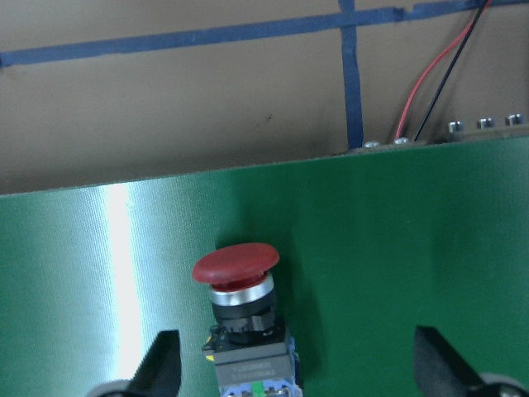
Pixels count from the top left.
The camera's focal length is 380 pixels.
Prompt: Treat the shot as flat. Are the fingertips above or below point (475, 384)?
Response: above

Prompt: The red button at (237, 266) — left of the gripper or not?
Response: yes

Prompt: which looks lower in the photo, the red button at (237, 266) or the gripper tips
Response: the gripper tips

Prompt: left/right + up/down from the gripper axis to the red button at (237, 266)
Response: 24 mm to the left, then 26 mm up

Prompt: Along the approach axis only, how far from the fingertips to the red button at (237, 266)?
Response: 13 mm

